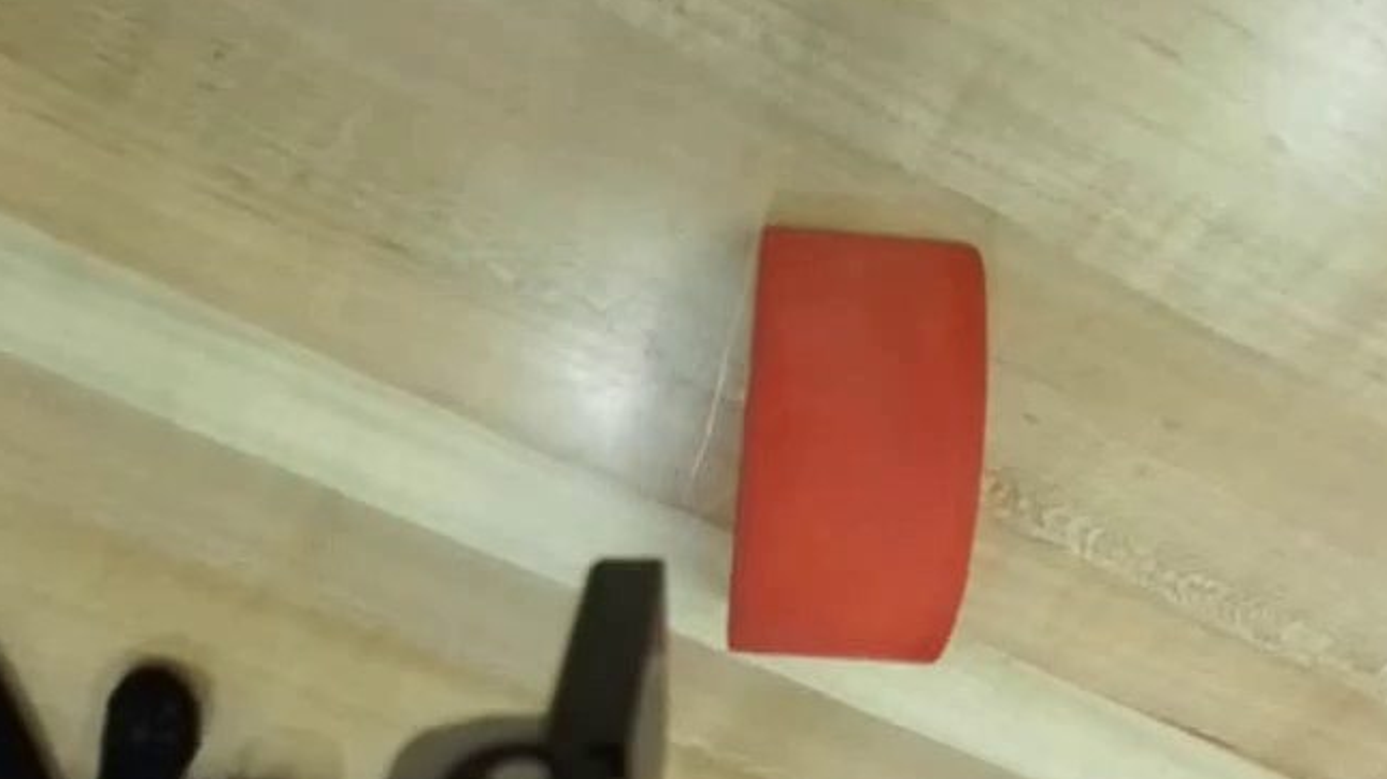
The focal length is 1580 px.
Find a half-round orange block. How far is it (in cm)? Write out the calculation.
Position in the image: (865, 392)
Endpoints: (845, 655), (880, 237)
Size in the image = sqrt((880 - 845)^2 + (655 - 237)^2) = 419 px
Actual size ≈ 6.7 cm
Depth = focal length * actual size / size in the image = 1580 * 6.7 / 419 = 25.3 cm
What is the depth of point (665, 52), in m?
0.242
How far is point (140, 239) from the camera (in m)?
0.260
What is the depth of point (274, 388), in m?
0.276
